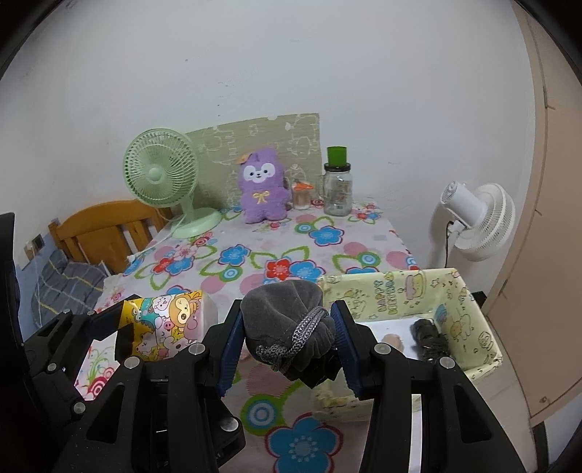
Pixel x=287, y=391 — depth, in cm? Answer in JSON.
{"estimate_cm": 24.2}

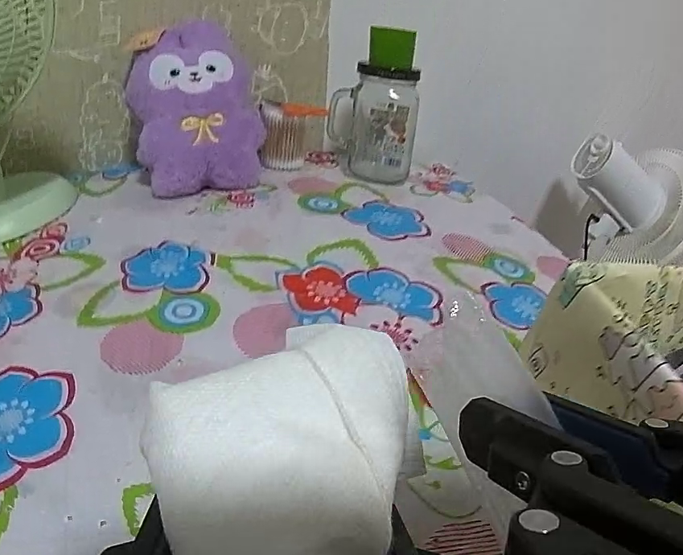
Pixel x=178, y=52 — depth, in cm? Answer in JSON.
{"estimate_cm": 50.1}

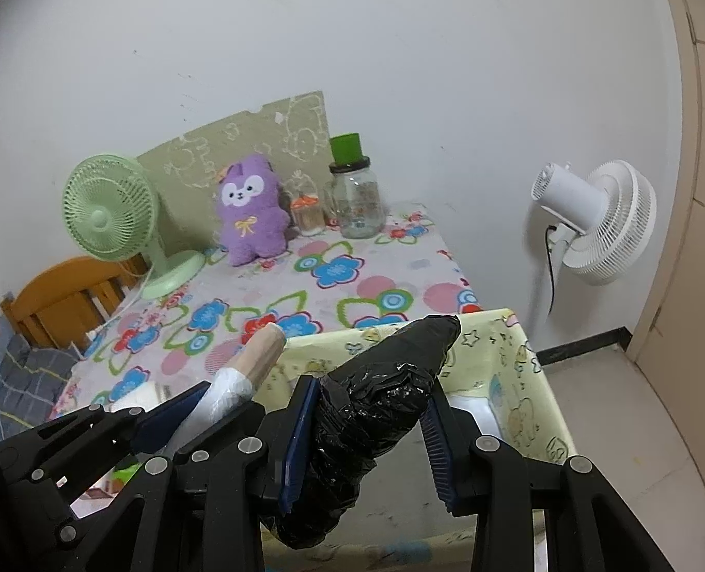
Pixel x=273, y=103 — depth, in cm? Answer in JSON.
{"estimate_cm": 56.8}

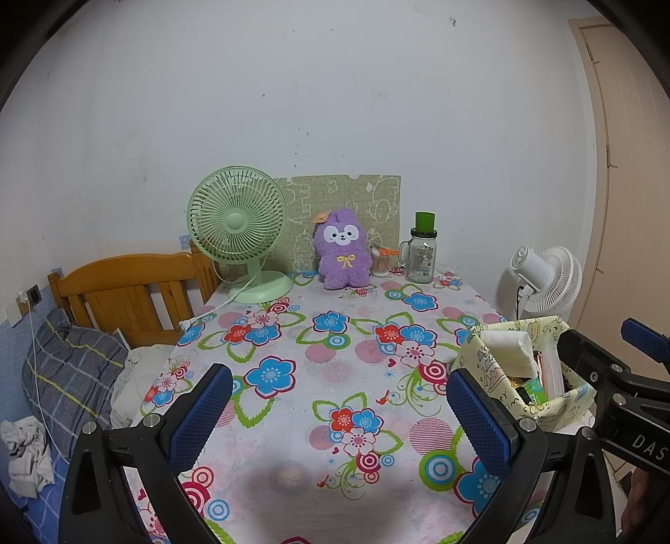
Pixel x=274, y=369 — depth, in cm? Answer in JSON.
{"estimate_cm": 40.3}

